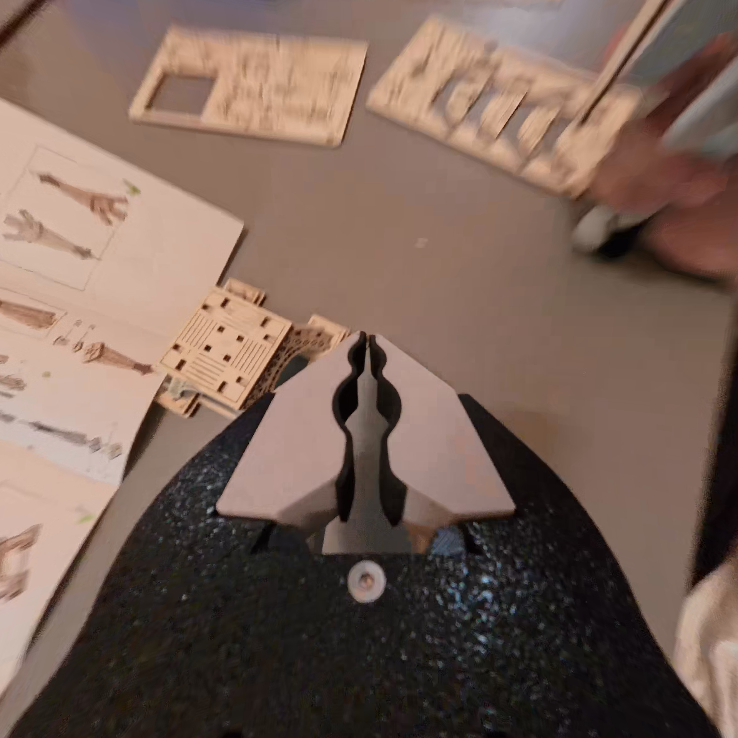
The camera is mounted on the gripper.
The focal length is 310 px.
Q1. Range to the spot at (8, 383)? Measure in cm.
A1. roughly 15.5 centimeters

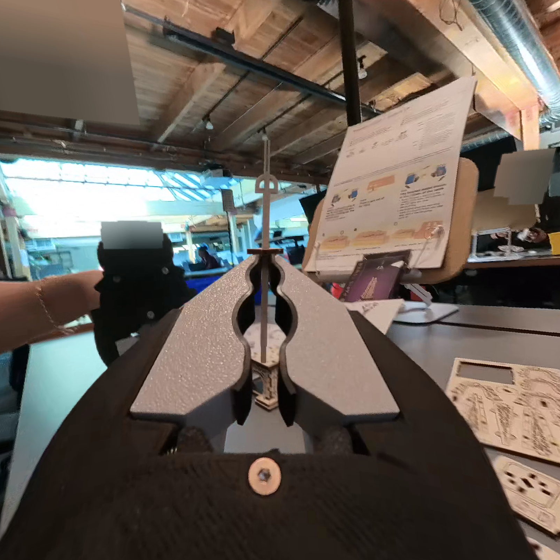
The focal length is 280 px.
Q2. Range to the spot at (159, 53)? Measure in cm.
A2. roughly 327.3 centimeters

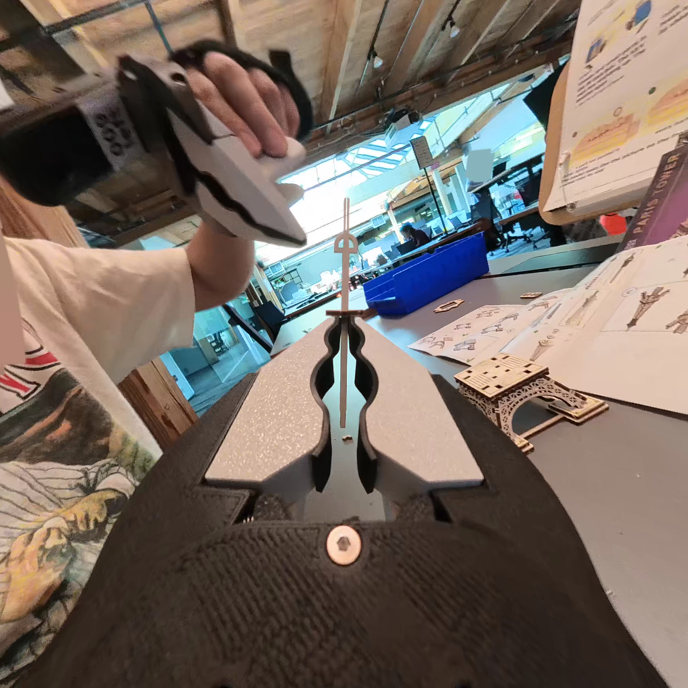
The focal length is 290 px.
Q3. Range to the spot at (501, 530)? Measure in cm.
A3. roughly 5.5 centimeters

